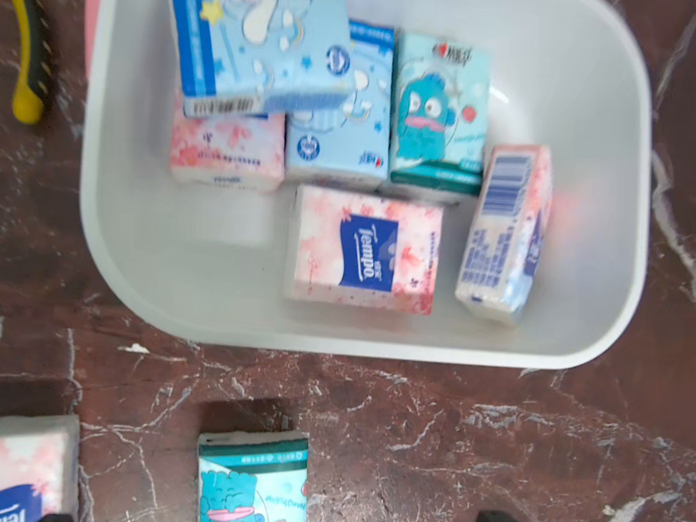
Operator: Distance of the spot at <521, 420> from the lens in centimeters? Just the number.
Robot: 27.1
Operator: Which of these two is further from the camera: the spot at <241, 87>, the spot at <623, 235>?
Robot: spot at <623, 235>
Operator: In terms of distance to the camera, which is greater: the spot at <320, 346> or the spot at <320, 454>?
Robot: spot at <320, 454>
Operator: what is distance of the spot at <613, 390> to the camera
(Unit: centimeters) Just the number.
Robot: 29.7
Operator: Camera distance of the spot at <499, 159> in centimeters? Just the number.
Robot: 22.8
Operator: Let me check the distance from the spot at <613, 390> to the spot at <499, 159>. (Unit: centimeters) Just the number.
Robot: 16.9
